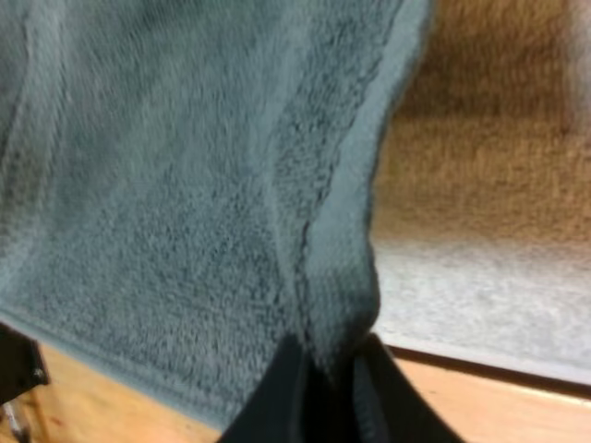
Out of the spot at [528, 366] and the spot at [524, 83], closest to the camera is the spot at [524, 83].
The distance from the camera to the spot at [536, 88] is 160 millimetres.
The image puts the spot at [458, 402] at a depth of 210 millimetres.
